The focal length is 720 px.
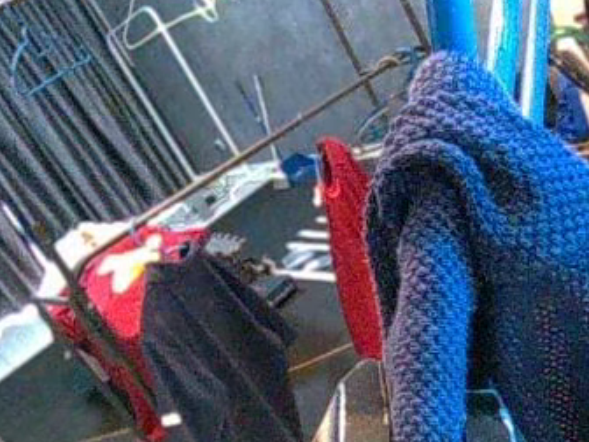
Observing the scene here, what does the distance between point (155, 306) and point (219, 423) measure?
22.4 cm

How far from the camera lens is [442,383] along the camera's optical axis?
0.258 feet

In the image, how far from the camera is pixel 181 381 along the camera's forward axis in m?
1.128

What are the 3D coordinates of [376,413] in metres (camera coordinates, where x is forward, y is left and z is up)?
(0.083, -0.010, -0.023)

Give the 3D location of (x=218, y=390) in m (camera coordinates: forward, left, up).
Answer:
(1.174, 0.124, -0.280)

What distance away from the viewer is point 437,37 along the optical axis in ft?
0.359

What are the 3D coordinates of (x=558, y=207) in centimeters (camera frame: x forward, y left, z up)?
(8.6, -3.3, 0.2)

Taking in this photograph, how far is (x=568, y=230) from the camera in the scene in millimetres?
86

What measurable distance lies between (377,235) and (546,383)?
0.101 ft

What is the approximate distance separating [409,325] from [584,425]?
0.034m

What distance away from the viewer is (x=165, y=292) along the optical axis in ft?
3.915

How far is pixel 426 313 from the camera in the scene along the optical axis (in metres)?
0.083

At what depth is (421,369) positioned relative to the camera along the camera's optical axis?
8.0cm

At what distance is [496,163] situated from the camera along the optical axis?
87mm

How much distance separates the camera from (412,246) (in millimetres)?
87
